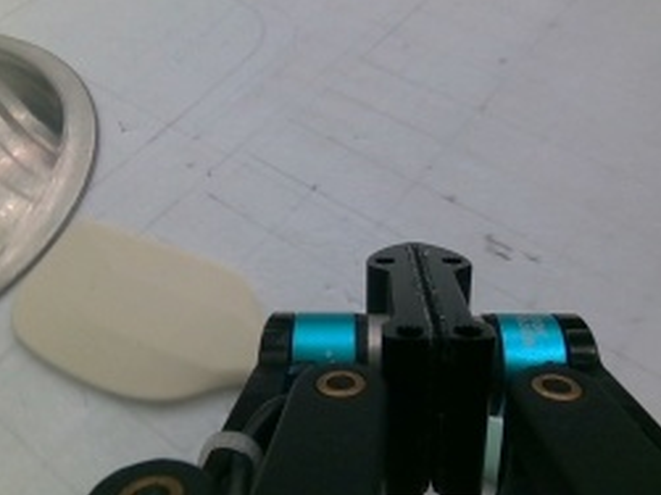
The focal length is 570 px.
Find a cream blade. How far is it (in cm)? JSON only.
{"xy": [130, 325], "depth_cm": 14.6}
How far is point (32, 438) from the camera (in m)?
0.130
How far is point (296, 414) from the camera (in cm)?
6.2
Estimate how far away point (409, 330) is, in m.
0.077
